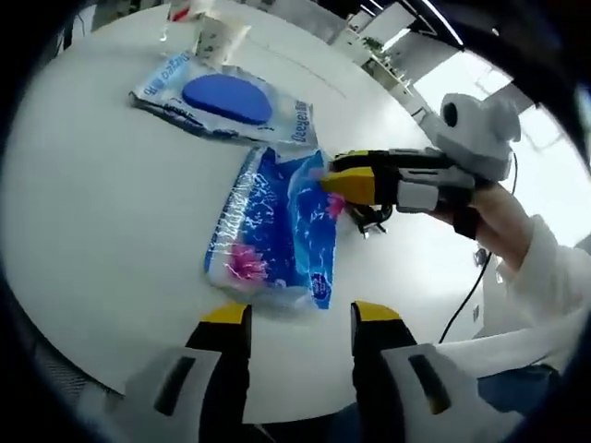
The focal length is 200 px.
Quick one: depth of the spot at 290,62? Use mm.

Around 320 mm.

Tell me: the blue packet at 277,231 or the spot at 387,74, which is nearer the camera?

The blue packet at 277,231.

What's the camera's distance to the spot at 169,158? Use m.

Around 0.130 m.

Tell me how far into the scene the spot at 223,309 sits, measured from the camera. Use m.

Around 0.092 m.

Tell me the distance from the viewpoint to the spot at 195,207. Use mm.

Around 133 mm.

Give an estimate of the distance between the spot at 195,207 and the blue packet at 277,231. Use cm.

Around 6.7 cm.

